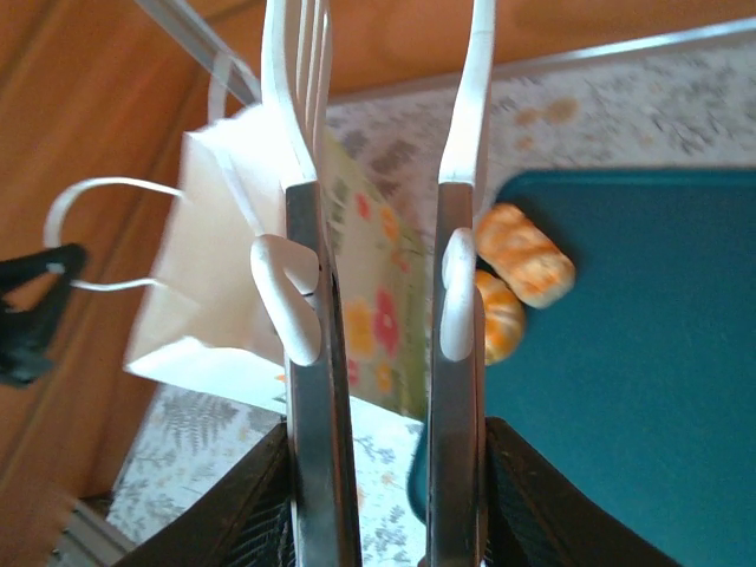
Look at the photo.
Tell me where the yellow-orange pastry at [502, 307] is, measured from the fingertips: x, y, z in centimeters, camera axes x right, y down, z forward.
11.0, -1.4, 32.3
